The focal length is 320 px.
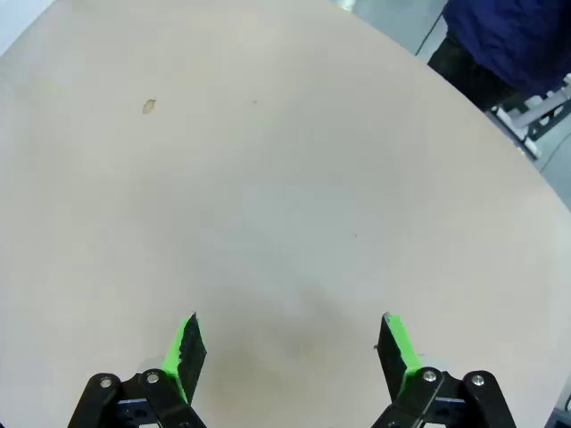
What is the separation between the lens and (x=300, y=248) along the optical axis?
25.6cm

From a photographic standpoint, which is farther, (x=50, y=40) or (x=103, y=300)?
(x=50, y=40)

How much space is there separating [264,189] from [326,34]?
186 millimetres

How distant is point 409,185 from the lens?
28.1 cm

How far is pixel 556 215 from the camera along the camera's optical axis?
12.25 inches

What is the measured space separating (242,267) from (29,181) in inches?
8.51

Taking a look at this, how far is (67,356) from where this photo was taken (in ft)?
0.692

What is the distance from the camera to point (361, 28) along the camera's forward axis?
0.310m

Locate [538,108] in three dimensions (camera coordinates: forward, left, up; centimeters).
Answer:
(123.7, -128.2, 59.2)

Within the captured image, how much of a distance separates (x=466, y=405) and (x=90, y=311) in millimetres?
259

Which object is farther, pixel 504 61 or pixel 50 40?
pixel 504 61

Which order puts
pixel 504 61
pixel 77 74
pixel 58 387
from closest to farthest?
pixel 58 387 → pixel 77 74 → pixel 504 61

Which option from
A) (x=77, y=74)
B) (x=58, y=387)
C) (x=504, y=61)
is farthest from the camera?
(x=504, y=61)

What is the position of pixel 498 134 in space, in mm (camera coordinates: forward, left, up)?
(314, -244, 104)

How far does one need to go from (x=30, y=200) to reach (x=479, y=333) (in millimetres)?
442

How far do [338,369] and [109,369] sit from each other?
0.188m

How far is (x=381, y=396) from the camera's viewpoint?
9.61 inches

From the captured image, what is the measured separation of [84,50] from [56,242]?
0.661 feet

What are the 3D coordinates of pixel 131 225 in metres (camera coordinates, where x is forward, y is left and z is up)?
(0.239, 0.126, -0.002)

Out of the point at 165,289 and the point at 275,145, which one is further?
the point at 275,145

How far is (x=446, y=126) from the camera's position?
0.990 ft

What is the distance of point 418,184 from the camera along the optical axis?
283 millimetres

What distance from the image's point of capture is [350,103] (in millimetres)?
287
